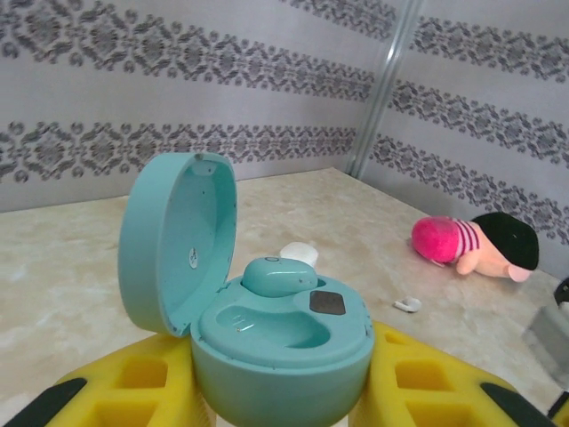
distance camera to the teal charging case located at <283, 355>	61 mm
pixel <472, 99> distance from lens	727 mm
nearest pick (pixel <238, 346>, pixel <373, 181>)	pixel <238, 346>
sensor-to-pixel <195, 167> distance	82 mm
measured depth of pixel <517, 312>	474 mm
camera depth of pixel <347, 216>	626 mm
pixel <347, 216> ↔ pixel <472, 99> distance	390 mm
